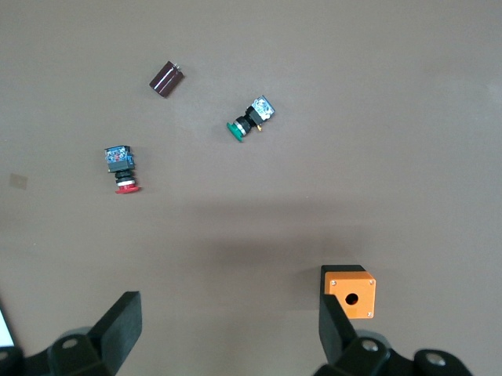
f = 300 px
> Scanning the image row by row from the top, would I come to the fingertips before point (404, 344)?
yes
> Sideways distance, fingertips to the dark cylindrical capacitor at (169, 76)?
left: 12.0 cm
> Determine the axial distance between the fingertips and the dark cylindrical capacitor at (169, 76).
~35.2 cm
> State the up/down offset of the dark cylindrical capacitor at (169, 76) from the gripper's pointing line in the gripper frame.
up: 20.3 cm
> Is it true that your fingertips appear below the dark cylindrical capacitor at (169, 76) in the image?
yes
